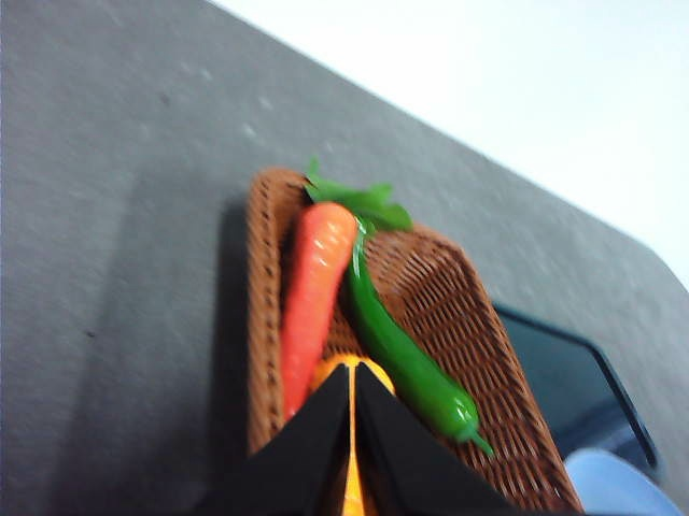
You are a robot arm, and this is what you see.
Of point (2, 294) and point (52, 493), the one farther from the camera is point (2, 294).
The picture puts point (552, 49) at a depth of 0.752 m.
Taking depth into account, point (2, 294) and point (546, 46) are 0.765 m apart.
Measured in 3D, the distance from point (52, 493) to point (494, 66) is 0.763 m.
